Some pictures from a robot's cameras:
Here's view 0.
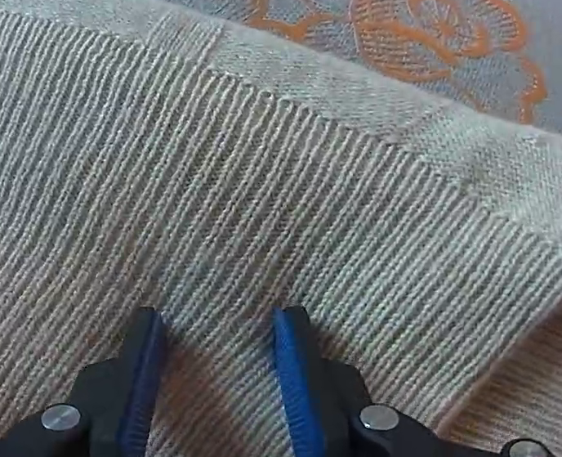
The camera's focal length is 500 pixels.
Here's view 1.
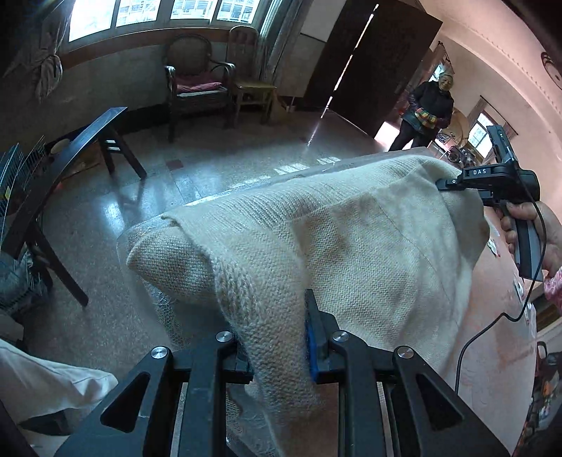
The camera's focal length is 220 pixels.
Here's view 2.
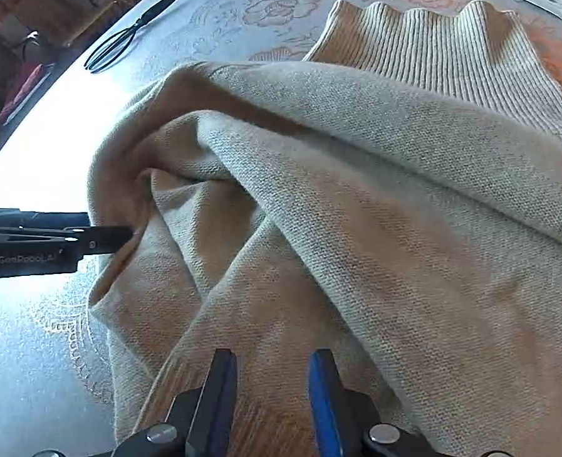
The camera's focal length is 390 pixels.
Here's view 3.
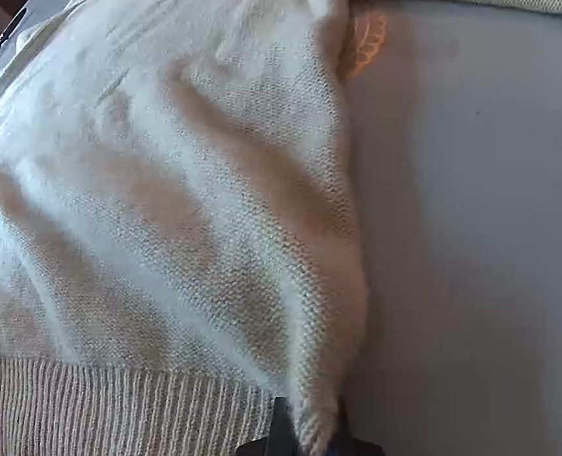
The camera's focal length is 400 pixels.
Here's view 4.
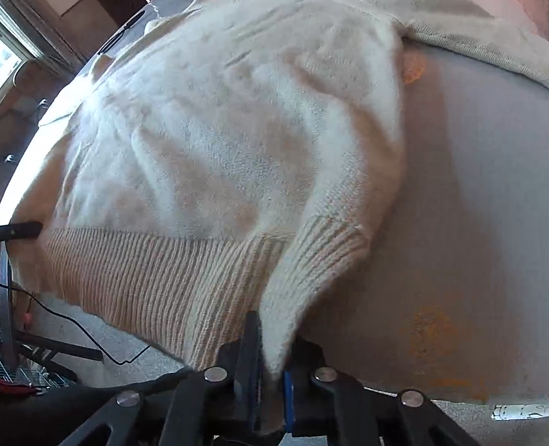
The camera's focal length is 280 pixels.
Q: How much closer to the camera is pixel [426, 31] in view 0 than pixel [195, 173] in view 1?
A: 112.7 centimetres
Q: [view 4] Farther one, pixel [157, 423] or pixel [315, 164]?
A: pixel [315, 164]
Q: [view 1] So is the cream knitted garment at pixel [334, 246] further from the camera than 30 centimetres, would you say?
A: no
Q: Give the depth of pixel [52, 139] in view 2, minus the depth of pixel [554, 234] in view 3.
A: 22.8 centimetres
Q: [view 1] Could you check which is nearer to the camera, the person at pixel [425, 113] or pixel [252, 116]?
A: the person at pixel [425, 113]
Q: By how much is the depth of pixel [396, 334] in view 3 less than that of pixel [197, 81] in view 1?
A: 120.3 centimetres
